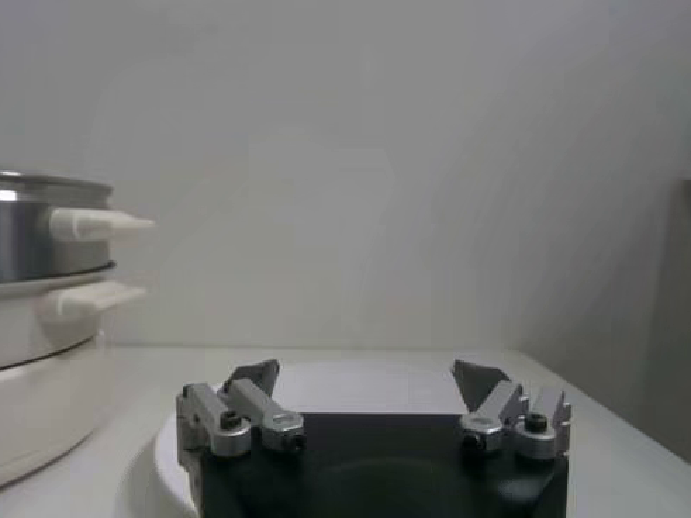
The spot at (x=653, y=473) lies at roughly 36.7 cm from the camera.
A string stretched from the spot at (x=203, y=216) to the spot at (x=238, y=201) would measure 5.6 cm.
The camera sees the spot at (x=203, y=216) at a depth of 67.9 cm.
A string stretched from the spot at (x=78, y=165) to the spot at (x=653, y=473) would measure 77.0 cm.
